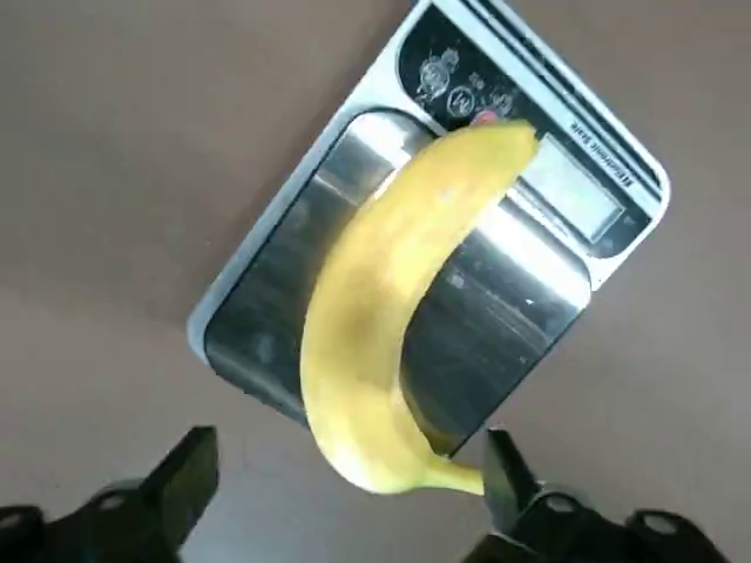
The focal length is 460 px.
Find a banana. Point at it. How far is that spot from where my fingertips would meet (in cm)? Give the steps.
Where the fingertips would meet: at (353, 435), depth ≈ 15.6 cm
Banana: at (371, 306), depth ≈ 17.6 cm
Ahead = object depth - fingertip depth = 17.6 - 15.6 = 2.0 cm
Right of the fingertips ≈ 0.6 cm
Down from the fingertips ≈ -4.3 cm
Distance = √(ahead² + right² + down²) = √(2.0² + 0.6² + (-4.3)²) = 4.8 cm
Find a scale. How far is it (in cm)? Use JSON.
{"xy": [268, 311], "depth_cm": 21.3}
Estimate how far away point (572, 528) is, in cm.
8.8
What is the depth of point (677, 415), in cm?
27.9
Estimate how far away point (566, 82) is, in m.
0.196
